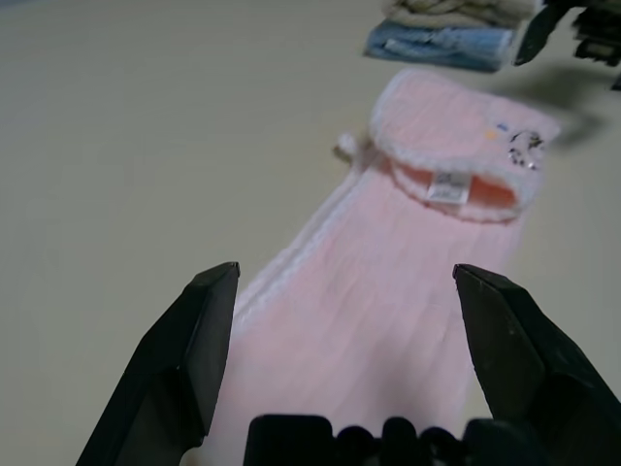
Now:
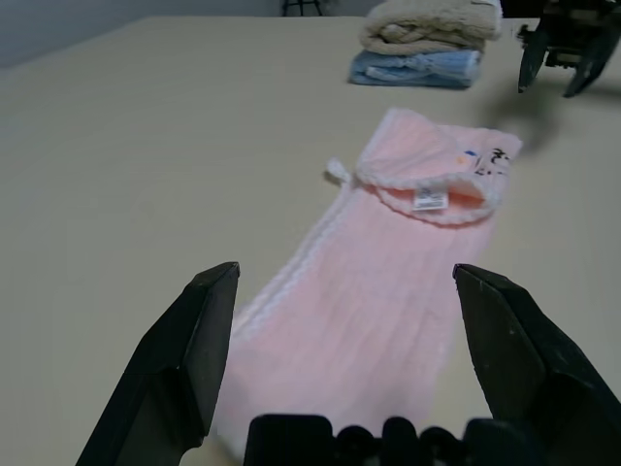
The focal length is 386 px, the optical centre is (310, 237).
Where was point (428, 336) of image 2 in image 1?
[448, 345]
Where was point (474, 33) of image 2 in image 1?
[510, 10]
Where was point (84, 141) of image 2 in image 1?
[70, 92]
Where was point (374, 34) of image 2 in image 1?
[398, 2]
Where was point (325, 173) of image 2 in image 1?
[335, 148]
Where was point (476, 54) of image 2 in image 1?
[510, 35]
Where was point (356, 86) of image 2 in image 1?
[373, 60]
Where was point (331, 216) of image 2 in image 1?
[341, 197]
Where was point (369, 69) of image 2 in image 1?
[389, 41]
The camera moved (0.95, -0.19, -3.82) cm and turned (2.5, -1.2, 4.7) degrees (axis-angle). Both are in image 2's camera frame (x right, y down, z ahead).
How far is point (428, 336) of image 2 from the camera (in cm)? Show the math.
In image 1: (448, 345)
Lens distortion: small
Without the rotation = (448, 345) rotated by (-2.5, 1.2, -4.7) degrees = (468, 352)
Disparity in x = 468 − 428 = 40 px
Pixels from centre = 468 − 310 = 158 px
Depth = (focal length × move right − pixels from centre × move ahead) / disparity = (386 × 0.95 − 158 × (-3.82)) / 40 = (366.7 − (-603.56)) / 40 = 970.26 / 40 = 24.3 cm
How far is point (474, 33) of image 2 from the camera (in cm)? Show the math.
In image 1: (510, 10)
Lens distortion: small
Without the rotation = (510, 10) rotated by (-2.5, 1.2, -4.7) degrees = (497, 14)
Disparity in x = 497 − 474 = 23 px
Pixels from centre = 497 − 310 = 187 px
Depth = (focal length × move right − pixels from centre × move ahead) / disparity = (386 × 0.95 − 187 × (-3.82)) / 23 = (366.7 − (-714.34)) / 23 = 1081.04 / 23 = 47.0 cm
